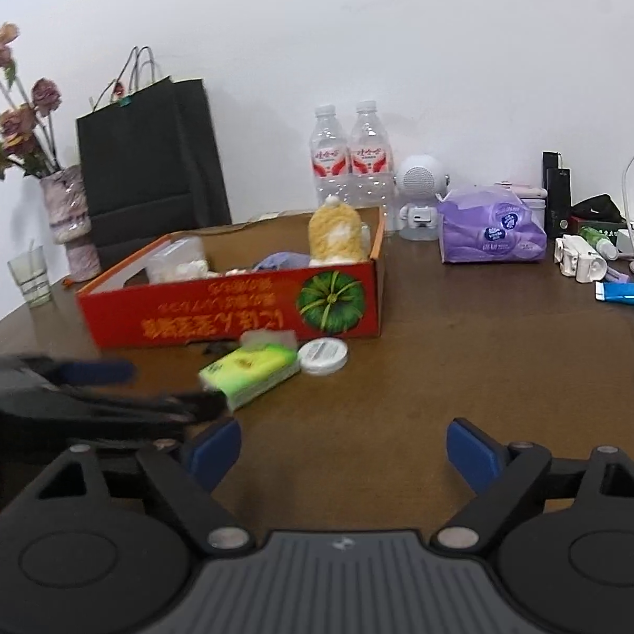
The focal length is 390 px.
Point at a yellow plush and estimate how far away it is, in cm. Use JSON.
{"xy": [336, 223], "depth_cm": 37.5}
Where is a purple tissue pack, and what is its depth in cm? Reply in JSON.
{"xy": [485, 225], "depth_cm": 45.8}
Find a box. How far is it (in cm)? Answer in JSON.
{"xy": [126, 313], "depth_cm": 36.0}
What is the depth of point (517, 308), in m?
0.363
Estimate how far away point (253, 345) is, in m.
0.311
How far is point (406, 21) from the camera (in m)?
0.484
